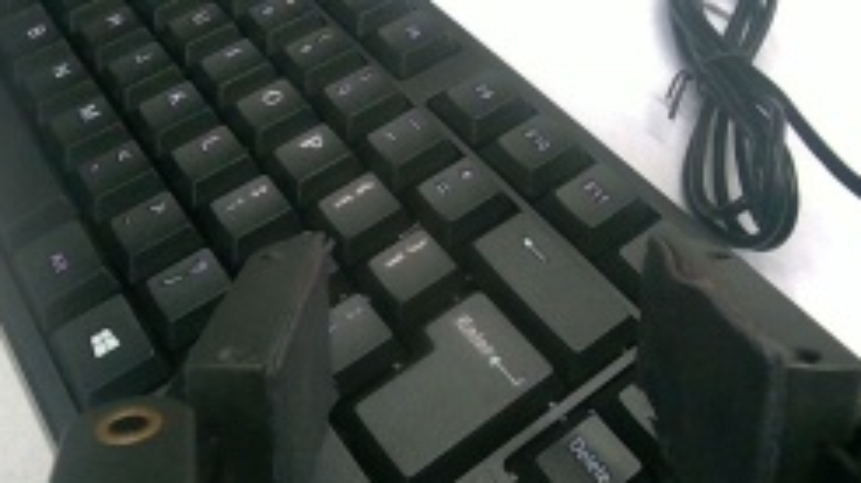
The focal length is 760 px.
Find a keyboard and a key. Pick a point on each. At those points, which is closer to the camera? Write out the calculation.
Keyboard: pixel (194, 92), depth ≈ 18.3 cm
Key: pixel (561, 299), depth ≈ 14.5 cm
Depths: 14.5 < 18.3
Closer: key
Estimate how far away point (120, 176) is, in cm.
16.8
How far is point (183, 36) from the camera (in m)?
0.195
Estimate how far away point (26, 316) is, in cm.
15.4
